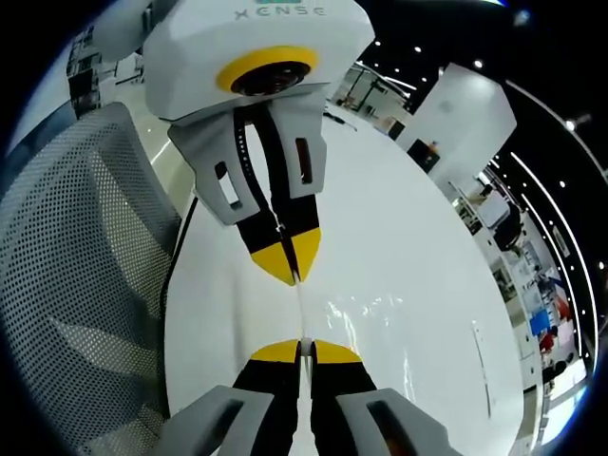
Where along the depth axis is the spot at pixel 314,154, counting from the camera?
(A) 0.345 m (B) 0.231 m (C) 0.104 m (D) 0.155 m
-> C
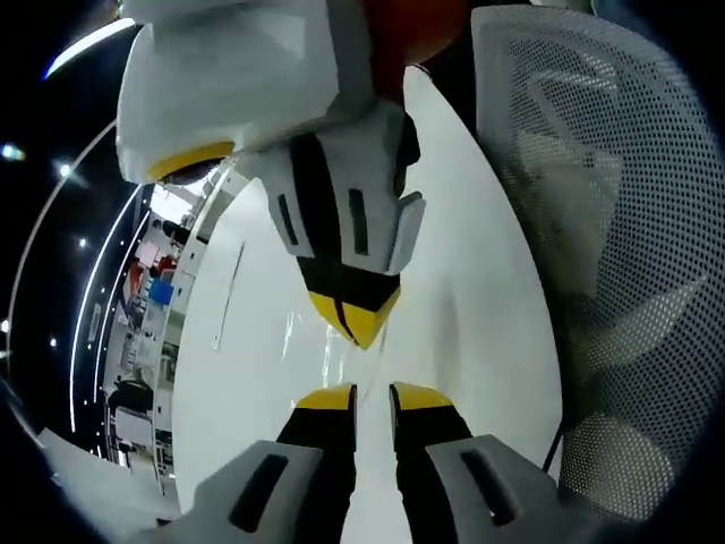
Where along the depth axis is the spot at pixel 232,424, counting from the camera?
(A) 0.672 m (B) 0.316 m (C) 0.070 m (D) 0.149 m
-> B
